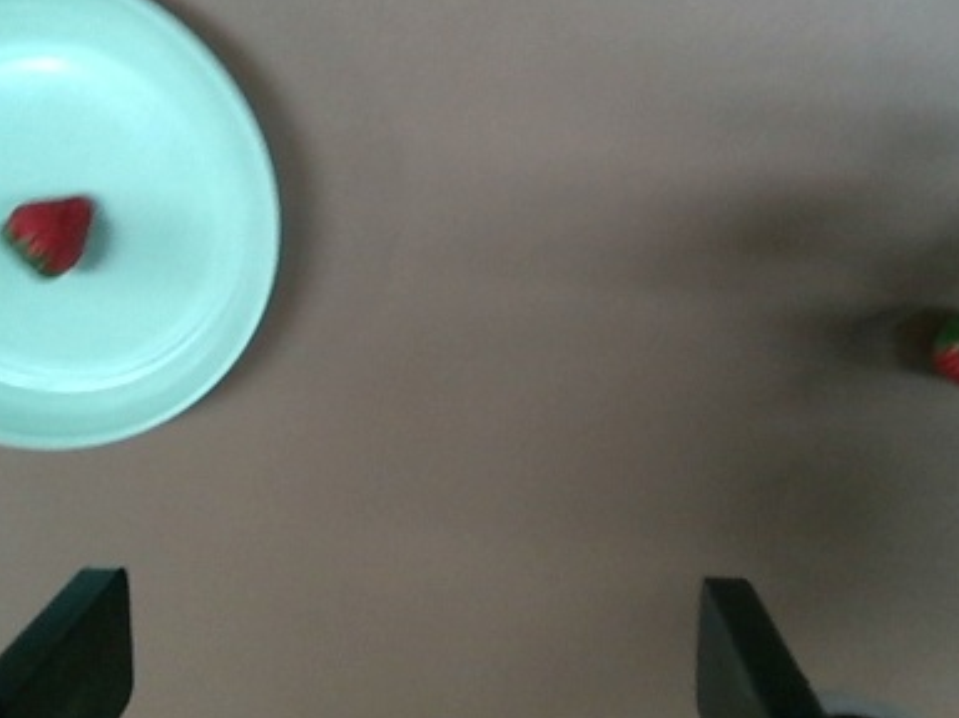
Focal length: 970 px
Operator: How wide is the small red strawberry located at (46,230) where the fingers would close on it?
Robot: Approx. 34 mm
